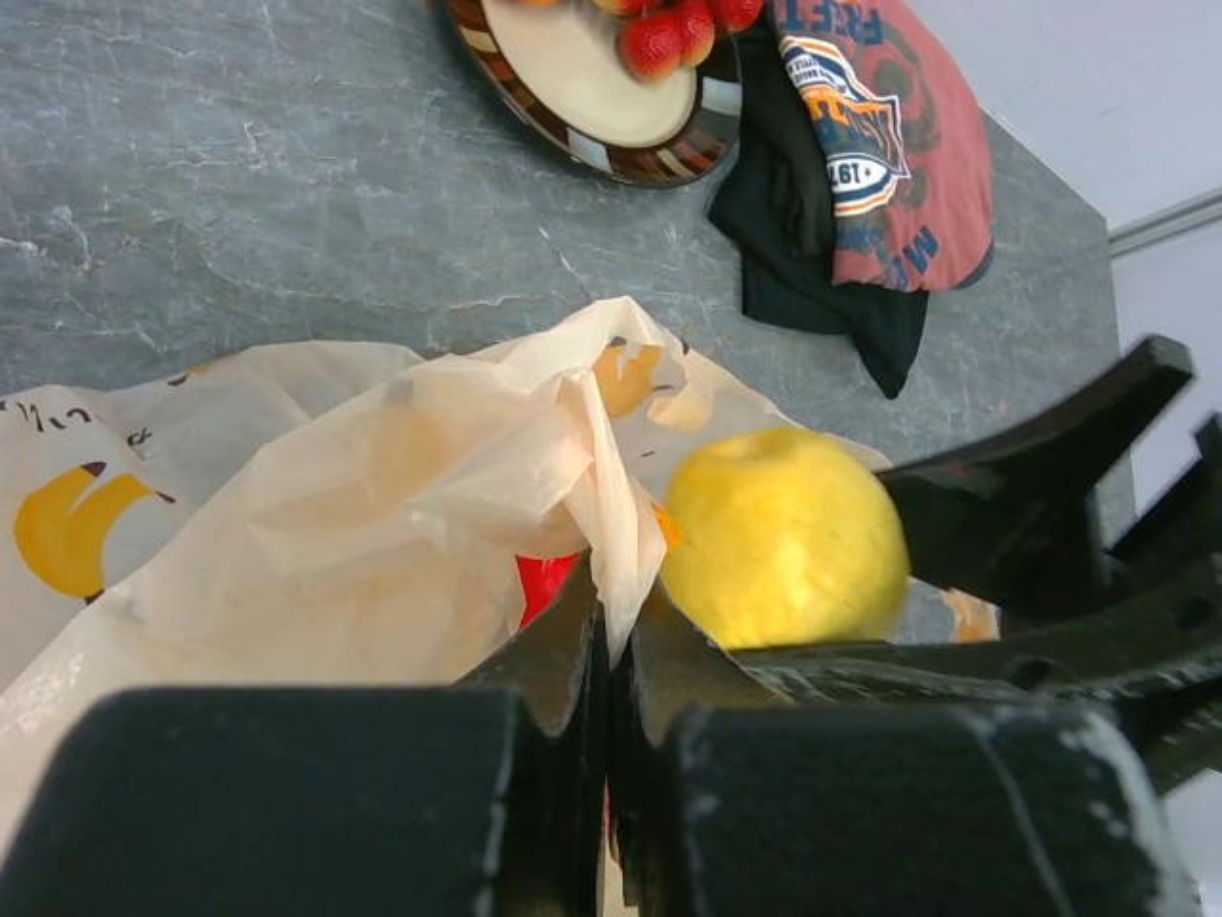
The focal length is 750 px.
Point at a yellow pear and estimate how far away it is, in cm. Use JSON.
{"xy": [791, 553], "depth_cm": 19.6}
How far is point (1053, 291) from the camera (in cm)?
79.5
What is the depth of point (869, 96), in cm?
54.4
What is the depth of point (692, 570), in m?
0.206
